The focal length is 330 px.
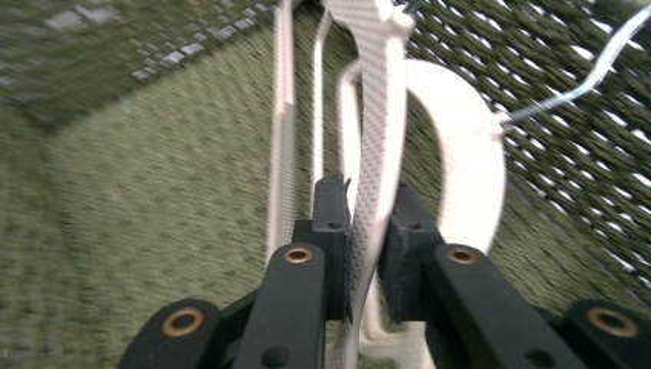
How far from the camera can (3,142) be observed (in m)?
0.197

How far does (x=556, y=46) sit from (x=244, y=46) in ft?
0.747

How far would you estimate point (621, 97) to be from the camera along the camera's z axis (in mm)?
134

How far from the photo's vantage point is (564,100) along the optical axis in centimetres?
15.4

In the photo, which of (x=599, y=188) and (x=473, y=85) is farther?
(x=473, y=85)

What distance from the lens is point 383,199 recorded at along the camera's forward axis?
0.086 m

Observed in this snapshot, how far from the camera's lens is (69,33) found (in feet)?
0.727

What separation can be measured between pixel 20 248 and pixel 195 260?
0.083 m

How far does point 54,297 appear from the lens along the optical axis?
168 millimetres

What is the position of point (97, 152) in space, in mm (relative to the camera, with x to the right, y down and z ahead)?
(-169, -23, 245)

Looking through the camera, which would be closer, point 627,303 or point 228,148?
point 627,303

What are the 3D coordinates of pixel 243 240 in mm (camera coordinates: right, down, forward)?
(-51, 34, 205)

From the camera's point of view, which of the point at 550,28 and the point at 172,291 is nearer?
the point at 550,28

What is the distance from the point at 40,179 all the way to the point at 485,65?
281 mm

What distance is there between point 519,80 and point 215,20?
0.232 m

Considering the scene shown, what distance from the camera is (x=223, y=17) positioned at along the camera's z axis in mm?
275

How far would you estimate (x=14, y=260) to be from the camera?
0.155 m
